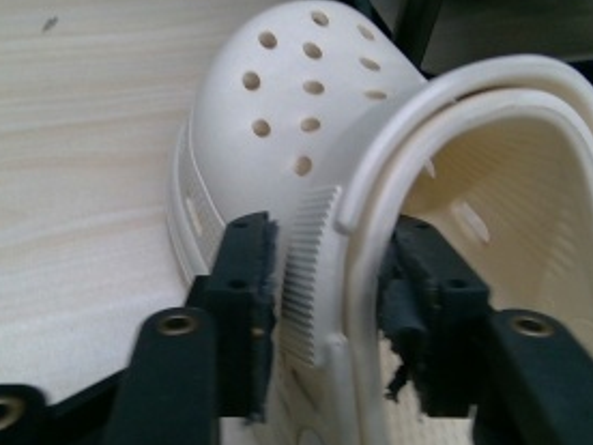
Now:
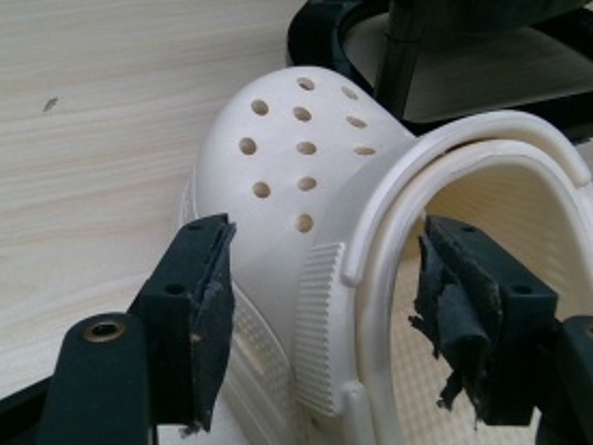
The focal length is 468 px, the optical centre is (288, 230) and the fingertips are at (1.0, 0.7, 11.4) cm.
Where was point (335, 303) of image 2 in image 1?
[325, 251]
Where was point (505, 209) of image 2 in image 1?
[519, 168]
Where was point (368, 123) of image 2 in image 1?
[382, 66]
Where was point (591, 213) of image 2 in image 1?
out of view
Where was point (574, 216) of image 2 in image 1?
out of view
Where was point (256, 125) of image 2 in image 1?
[262, 59]
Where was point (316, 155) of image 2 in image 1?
[323, 96]
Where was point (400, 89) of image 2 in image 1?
[422, 32]
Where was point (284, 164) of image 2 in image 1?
[288, 102]
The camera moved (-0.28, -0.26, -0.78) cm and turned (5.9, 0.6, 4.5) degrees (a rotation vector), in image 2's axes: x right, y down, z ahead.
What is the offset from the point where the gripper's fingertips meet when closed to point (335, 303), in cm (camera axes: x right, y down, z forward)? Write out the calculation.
In image 1: (325, 251)
Lens distortion: small
With the camera's turn undone = (325, 251) rotated by (-5.9, -0.6, -4.5) degrees = (324, 297)
Parallax in x = 324 − 335 = -11 px
Pixels from centre = 324 − 288 = 36 px
Depth = (focal length × move right − pixels from centre × move ahead) / parallax = (468 × (-0.28) − 36 × (-0.78)) / (-11) = (-131.04 − (-28.08)) / (-11) = -102.96 / (-11) = 9.4 cm
Right of the camera = (x − centre x) × depth / focal length = (335 − 288) × 9.4 / 468 = 0.9 cm
Down from the camera = (y − centre y) × depth / focal length = (303 − 230) × 9.4 / 468 = 1.5 cm
Offset = (right, down, depth) − fingertips = (0.9, 1.5, 9.4) − (1.0, 0.7, 11.4) = (-0.1, 0.8, -2.0) cm
Would the fingertips close on that exact spot? yes
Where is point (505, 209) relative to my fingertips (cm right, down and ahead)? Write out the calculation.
In image 1: (519, 168)
Lens distortion: small
With the camera's turn undone = (519, 168) rotated by (-5.9, -0.6, -4.5) degrees = (507, 199)
Parallax in y = 199 − 209 = -10 px
Pixels from centre = 199 − 230 = -31 px
Depth = (focal length × move down − pixels from centre × move ahead) / parallax = (468 × (-0.26) − (-31) × (-0.78)) / (-10) = (-121.68 − 24.18) / (-10) = -145.86 / (-10) = 14.6 cm
Right of the camera = (x − centre x) × depth / focal length = (505 − 288) × 14.6 / 468 = 6.8 cm
Down from the camera = (y − centre y) × depth / focal length = (209 − 230) × 14.6 / 468 = -0.7 cm
Offset = (right, down, depth) − fingertips = (6.8, -0.7, 14.6) − (1.0, 0.7, 11.4) = (5.8, -1.4, 3.2) cm
Would the fingertips close on that exact spot? no
